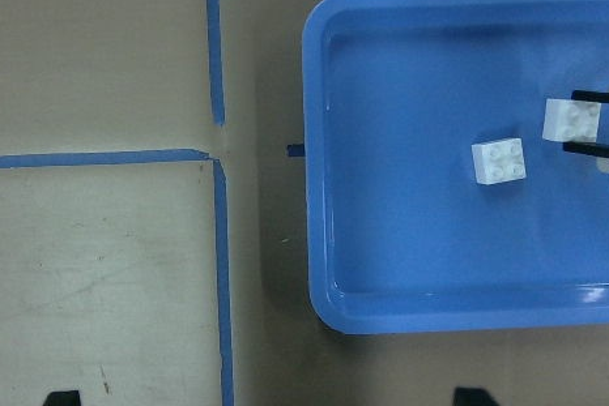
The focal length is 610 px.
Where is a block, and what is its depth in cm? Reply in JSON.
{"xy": [499, 159], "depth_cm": 47.5}
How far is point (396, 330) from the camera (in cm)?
48.0
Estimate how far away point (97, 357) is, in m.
0.51
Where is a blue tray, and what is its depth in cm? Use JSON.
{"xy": [418, 75], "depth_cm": 49.1}
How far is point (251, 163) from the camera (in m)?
0.50
